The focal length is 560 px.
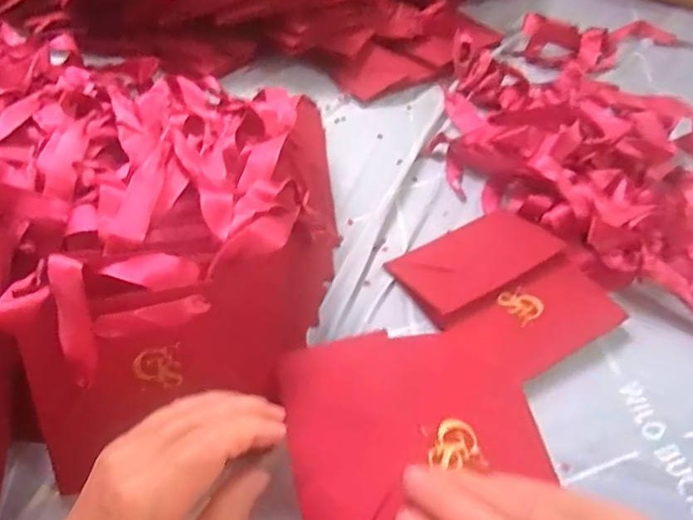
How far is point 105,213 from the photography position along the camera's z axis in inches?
12.40

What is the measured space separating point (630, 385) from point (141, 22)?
55.9 cm

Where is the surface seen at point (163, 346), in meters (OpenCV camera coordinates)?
(-0.100, 0.047, 0.289)

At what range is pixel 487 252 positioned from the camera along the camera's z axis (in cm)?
51.7

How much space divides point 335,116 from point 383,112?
5.5cm

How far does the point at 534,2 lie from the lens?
0.890m

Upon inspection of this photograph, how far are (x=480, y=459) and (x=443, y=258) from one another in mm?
221

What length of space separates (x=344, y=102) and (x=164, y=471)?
1.621ft

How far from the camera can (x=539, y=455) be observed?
32.6 centimetres

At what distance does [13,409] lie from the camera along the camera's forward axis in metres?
0.305

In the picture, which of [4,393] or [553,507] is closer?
[553,507]

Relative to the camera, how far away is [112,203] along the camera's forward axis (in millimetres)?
318

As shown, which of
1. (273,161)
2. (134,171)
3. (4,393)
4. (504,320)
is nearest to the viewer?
(4,393)

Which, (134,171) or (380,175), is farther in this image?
(380,175)

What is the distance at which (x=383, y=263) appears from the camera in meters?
0.495

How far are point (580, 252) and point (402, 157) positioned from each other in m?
0.182

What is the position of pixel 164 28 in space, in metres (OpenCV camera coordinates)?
(-0.194, -0.242, 0.586)

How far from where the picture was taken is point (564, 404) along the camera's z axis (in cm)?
44.6

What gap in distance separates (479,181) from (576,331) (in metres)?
0.178

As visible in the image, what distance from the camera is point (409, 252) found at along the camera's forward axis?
1.667 ft

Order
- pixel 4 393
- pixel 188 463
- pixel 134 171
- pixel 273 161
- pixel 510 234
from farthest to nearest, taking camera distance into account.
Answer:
pixel 510 234 > pixel 273 161 > pixel 134 171 > pixel 4 393 > pixel 188 463

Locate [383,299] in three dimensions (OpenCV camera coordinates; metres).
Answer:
(0.026, 0.033, 0.470)
